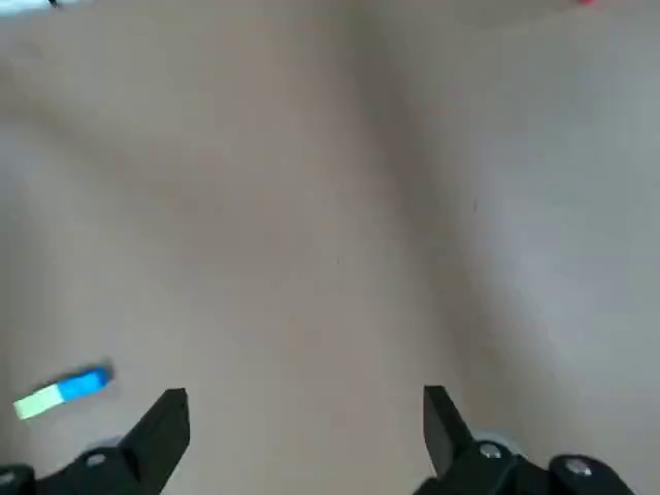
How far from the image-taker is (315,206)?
0.463 m

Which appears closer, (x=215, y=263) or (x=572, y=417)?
(x=215, y=263)

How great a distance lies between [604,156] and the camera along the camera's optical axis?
490 millimetres

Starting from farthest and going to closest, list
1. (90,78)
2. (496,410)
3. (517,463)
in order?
1. (496,410)
2. (90,78)
3. (517,463)

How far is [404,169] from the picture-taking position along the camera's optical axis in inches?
18.58

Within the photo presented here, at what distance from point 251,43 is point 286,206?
0.624 ft

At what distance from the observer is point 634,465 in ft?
1.650

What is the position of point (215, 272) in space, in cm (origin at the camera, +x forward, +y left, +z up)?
(44.8, 13.1, -2.6)

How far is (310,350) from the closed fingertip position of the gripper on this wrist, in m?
0.312

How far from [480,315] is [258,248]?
27.2cm

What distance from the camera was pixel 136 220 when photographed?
1.429ft

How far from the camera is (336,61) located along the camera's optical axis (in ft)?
1.535

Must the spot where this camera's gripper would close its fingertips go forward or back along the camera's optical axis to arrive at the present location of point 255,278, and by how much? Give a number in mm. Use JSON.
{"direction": "forward", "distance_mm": 299}

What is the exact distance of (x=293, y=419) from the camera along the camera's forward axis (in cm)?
45.7

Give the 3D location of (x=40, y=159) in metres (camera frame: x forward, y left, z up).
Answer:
(0.419, 0.307, 0.095)

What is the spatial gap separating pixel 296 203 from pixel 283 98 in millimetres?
122

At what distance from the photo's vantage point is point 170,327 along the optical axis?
0.439m

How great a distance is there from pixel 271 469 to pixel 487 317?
305mm

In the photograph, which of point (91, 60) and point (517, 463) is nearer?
point (517, 463)

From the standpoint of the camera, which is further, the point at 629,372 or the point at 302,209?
the point at 629,372

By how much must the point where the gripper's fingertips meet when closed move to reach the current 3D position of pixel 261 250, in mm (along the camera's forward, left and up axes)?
(300, 71, 54)

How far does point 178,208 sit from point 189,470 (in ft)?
0.949

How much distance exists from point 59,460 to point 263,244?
31.0 cm

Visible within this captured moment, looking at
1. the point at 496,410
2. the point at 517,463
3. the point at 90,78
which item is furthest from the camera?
the point at 496,410

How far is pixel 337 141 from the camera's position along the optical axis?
467 millimetres

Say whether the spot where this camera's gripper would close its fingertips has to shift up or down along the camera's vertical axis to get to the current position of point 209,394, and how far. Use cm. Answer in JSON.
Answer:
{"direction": "down", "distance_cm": 10.7}

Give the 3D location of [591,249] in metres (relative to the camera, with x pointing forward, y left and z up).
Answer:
(0.490, -0.322, 0.000)
